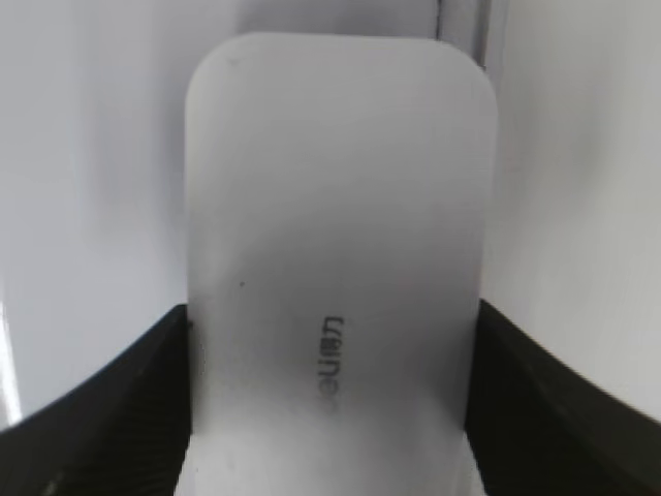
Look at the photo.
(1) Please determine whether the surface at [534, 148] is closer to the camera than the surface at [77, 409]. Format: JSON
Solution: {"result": false}
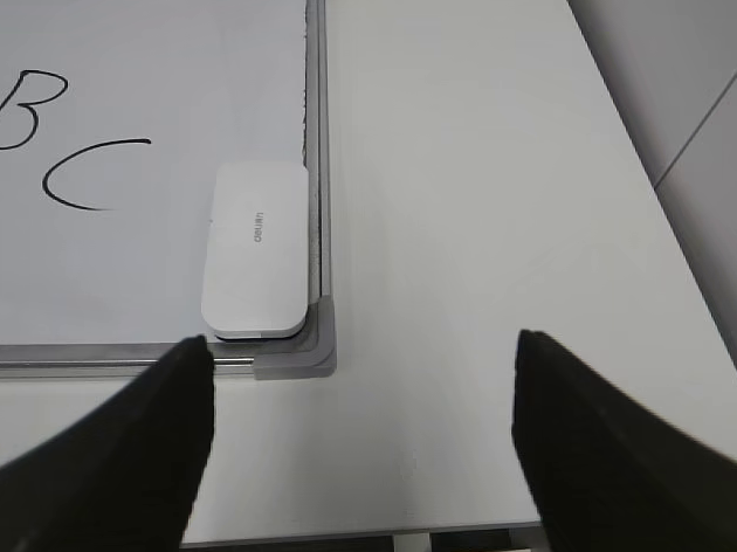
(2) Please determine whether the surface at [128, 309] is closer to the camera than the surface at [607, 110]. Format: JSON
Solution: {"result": true}
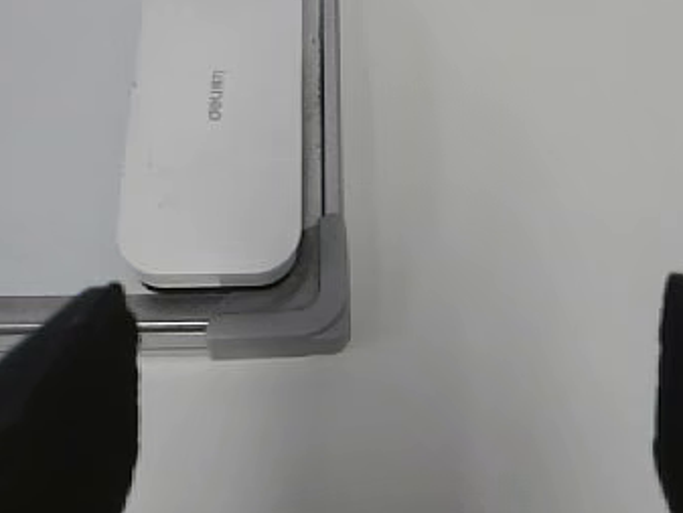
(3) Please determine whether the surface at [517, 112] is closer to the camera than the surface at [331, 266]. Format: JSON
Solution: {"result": false}
